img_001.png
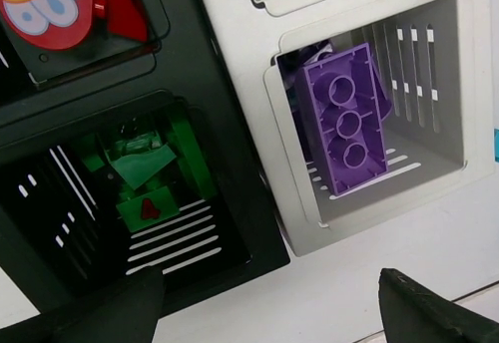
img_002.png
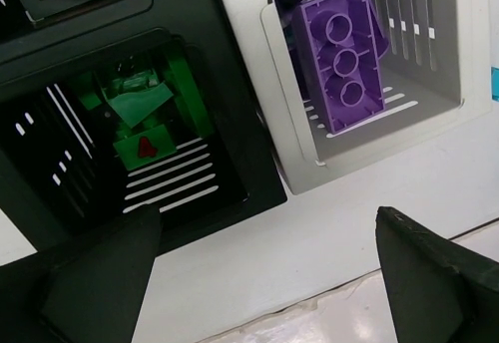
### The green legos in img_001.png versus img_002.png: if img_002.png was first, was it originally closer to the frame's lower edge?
No.

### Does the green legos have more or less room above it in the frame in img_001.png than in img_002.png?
More.

